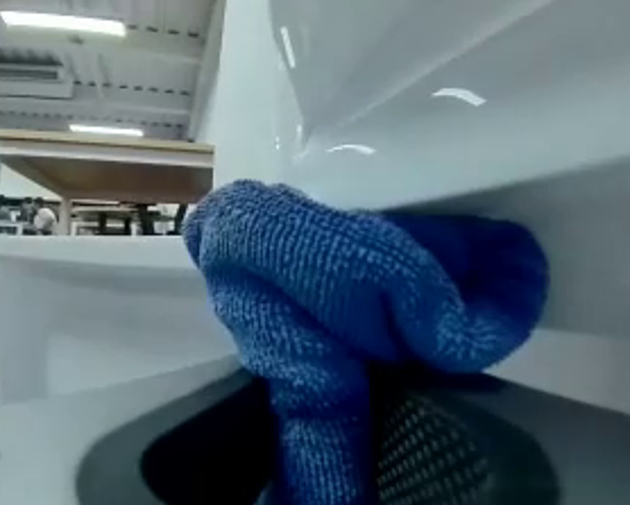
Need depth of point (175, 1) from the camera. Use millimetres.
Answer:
2576
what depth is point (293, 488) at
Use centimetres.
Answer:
9.0
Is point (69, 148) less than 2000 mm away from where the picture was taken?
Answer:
yes
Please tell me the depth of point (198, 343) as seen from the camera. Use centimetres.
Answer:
20.1
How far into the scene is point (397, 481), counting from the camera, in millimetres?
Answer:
84
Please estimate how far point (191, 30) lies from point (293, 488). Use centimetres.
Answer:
401.9
